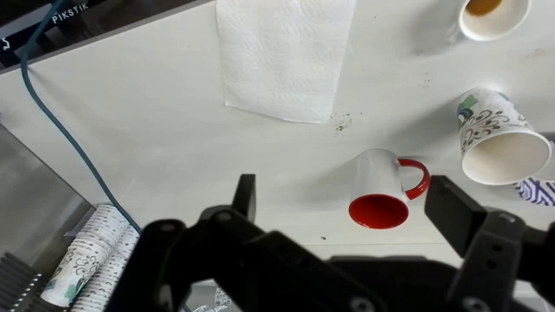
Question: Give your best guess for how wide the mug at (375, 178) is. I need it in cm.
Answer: 9.7 centimeters

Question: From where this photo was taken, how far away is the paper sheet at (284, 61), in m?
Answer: 0.460 meters

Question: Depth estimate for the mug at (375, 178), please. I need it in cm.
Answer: 48.8 centimeters

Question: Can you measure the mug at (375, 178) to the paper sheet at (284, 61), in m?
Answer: 0.223 meters

